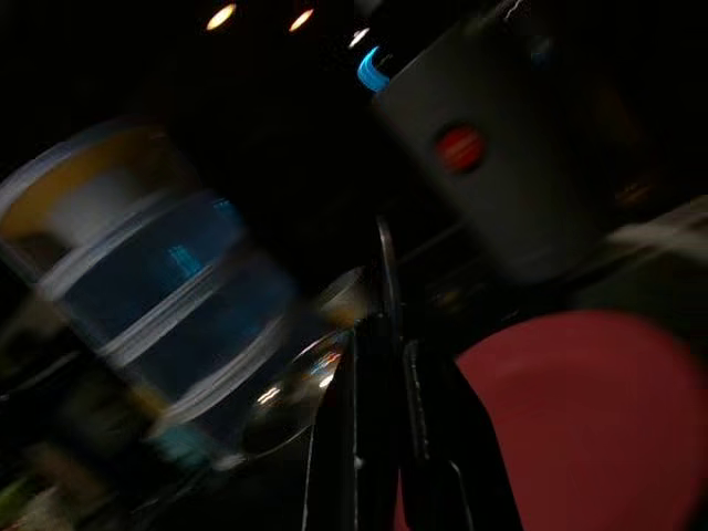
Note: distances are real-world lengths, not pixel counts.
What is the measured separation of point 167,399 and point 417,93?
476mm

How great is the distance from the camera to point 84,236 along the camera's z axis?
51.4 cm

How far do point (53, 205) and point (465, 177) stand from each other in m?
0.458

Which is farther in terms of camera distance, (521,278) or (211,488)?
(211,488)

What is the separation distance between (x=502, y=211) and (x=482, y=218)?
0.91 inches

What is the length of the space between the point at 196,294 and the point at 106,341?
0.439 feet

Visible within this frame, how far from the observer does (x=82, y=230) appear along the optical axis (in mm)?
514

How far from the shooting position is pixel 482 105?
0.387 m

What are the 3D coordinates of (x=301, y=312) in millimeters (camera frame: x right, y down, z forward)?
(-66, 74, 595)

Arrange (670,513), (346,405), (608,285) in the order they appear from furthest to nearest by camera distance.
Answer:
(608,285)
(670,513)
(346,405)

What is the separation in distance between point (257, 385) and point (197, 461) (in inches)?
10.02

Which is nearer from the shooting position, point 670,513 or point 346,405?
point 346,405

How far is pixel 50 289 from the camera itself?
51.8cm

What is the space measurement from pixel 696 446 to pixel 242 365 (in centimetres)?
43.8

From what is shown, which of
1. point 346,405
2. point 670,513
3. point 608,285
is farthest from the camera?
point 608,285

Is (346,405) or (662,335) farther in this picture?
(662,335)

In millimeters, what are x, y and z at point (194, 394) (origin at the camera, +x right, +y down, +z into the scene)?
(-193, 169, 549)

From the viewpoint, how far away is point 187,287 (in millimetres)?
529

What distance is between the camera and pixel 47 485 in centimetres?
73.4

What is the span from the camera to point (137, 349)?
0.544m

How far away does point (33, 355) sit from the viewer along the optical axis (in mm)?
877

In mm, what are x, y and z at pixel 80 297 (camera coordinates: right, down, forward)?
(-317, 47, 523)

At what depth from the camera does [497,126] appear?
39.0 centimetres
